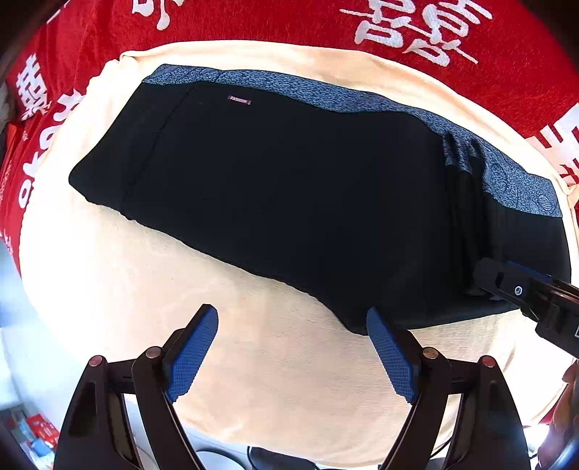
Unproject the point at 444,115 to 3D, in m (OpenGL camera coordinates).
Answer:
(0.181, 0.155, -0.185)

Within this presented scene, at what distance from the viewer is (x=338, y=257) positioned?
151 millimetres

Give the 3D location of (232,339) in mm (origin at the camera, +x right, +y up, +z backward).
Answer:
(-44, -71, -158)

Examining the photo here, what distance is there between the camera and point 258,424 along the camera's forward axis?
0.153 metres

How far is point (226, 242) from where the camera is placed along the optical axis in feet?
0.517

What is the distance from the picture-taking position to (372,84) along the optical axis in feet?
0.652

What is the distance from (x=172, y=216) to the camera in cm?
16.0

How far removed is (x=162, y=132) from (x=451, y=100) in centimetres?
32.9

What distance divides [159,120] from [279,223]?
0.159 m

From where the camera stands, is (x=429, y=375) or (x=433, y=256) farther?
(x=433, y=256)

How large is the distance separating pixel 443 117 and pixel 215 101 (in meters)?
0.227

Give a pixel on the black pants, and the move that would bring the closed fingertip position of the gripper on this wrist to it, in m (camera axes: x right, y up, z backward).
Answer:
[289,188], offset (-0.001, 0.077, -0.028)

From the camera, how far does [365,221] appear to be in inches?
5.99

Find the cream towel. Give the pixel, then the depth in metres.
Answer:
[271, 379], 0.154 metres

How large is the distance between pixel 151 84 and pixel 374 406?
1.329 ft

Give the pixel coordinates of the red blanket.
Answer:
(253,21)

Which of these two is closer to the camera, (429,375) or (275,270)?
(429,375)

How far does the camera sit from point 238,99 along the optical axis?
0.168m

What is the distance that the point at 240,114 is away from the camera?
0.167 meters
